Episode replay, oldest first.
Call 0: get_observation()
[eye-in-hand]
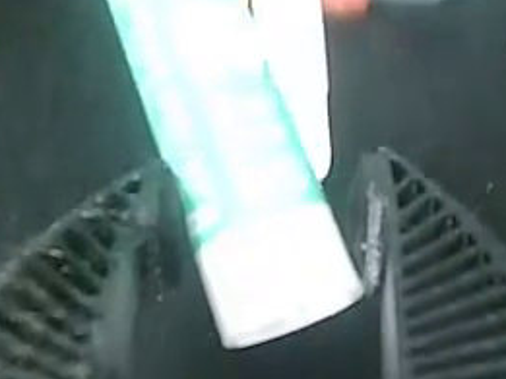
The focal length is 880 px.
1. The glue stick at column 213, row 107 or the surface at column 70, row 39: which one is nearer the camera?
the glue stick at column 213, row 107
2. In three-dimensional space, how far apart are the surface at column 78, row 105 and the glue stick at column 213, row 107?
4.1cm
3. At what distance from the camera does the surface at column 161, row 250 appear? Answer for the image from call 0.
11.9cm
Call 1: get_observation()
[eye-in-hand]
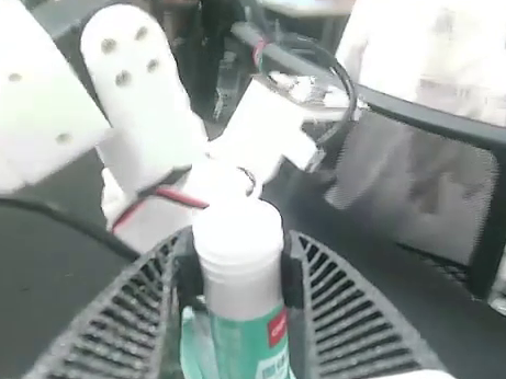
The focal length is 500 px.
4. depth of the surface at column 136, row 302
10.0cm
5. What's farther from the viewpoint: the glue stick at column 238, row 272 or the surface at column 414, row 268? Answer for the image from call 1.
the surface at column 414, row 268
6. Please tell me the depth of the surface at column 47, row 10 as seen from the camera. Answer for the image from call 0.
15.2cm
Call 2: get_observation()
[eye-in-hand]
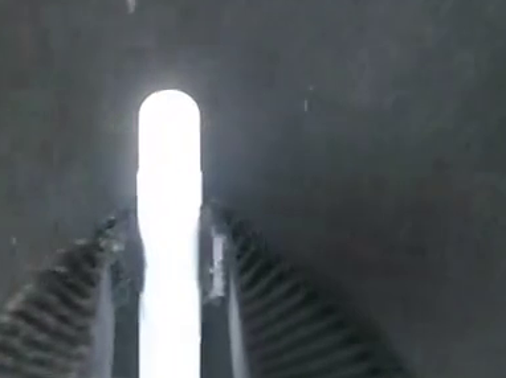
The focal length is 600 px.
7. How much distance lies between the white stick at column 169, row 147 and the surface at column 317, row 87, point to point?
3.2cm
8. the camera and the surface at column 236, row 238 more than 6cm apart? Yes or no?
yes
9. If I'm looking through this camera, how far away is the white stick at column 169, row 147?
12.1cm
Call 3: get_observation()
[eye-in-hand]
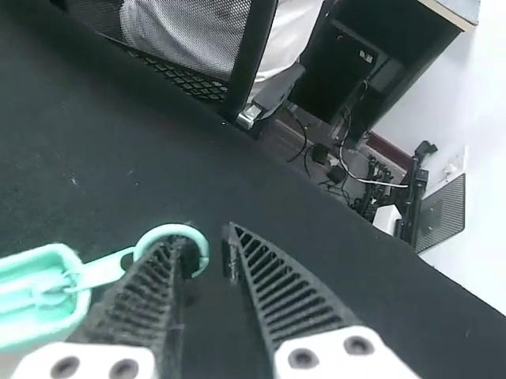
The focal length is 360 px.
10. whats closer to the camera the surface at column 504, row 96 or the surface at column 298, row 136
the surface at column 504, row 96
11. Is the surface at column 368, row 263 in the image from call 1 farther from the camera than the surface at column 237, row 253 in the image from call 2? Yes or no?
yes
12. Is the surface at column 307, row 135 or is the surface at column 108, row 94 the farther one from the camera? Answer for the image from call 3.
the surface at column 307, row 135
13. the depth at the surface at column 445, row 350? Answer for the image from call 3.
38.6cm
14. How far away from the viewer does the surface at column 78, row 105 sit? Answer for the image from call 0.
15.1cm
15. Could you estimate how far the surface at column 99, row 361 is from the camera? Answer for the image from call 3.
7.2cm
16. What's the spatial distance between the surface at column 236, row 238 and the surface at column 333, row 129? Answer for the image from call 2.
3.0cm
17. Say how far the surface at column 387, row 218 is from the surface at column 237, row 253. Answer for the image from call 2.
3.8cm
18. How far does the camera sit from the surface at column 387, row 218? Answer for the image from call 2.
13.4cm
